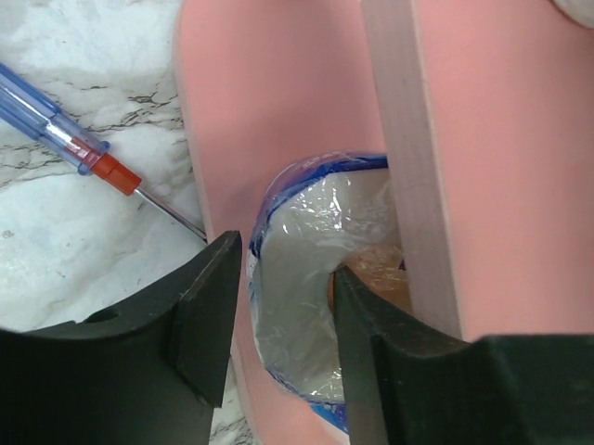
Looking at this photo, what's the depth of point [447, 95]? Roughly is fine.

9 cm.

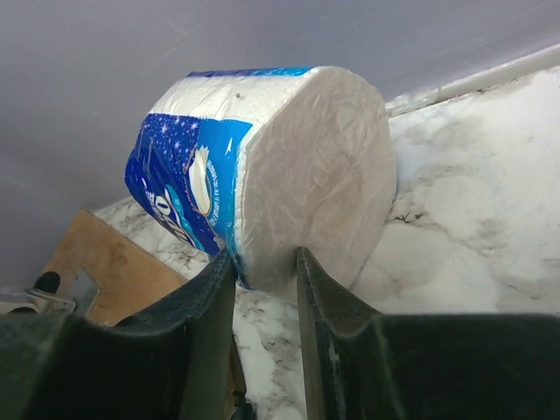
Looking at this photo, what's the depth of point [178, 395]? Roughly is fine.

6 cm.

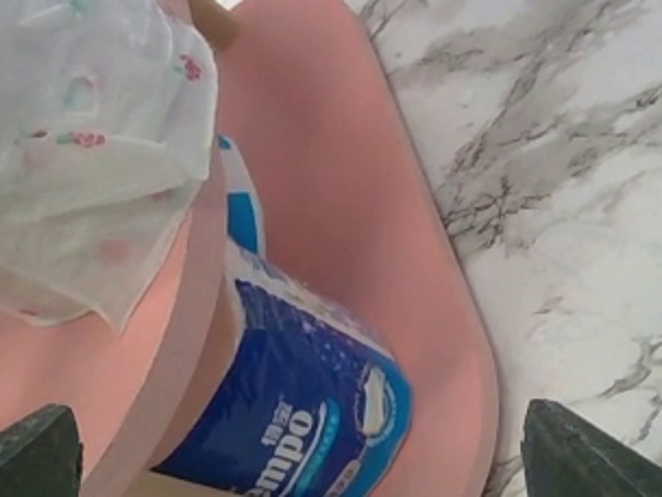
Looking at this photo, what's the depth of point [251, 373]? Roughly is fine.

29 cm.

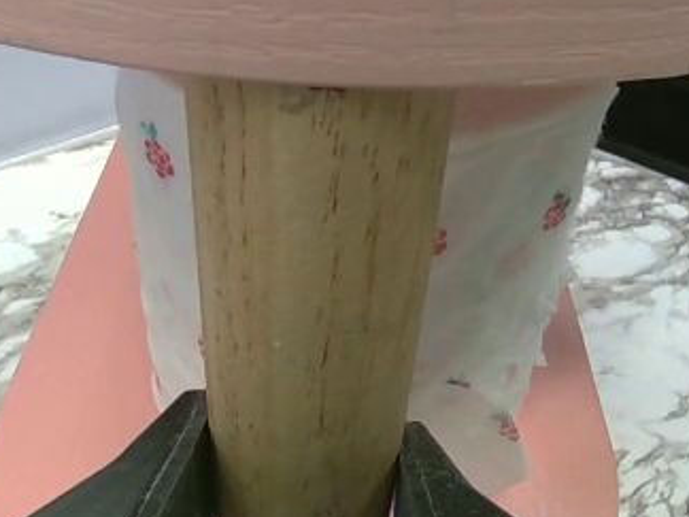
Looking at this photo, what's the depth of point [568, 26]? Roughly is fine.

7 cm.

